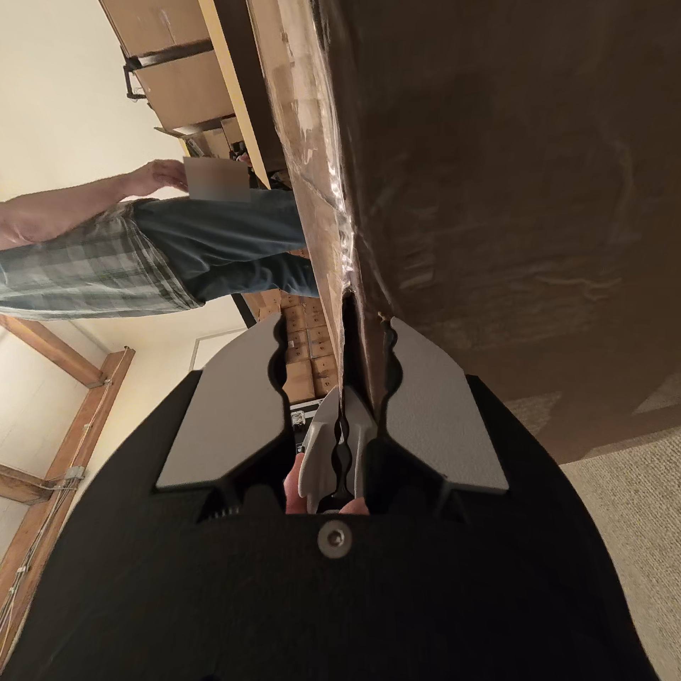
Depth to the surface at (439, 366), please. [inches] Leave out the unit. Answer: 3.7
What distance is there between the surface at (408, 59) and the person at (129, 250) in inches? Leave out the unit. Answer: 34.7
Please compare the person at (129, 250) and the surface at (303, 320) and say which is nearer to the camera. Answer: person at (129, 250)
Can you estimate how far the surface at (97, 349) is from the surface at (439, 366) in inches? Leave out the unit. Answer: 182.8
